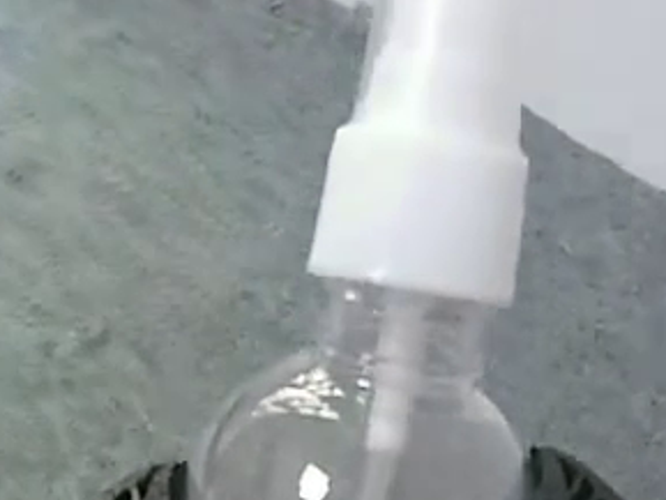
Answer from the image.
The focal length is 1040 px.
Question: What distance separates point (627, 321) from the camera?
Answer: 553 mm.

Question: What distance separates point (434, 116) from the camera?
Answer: 112 mm.

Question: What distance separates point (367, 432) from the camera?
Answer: 116 mm.

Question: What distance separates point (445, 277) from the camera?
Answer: 111 mm.

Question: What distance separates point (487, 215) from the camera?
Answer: 113 mm.

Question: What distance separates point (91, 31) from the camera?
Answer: 626 mm.

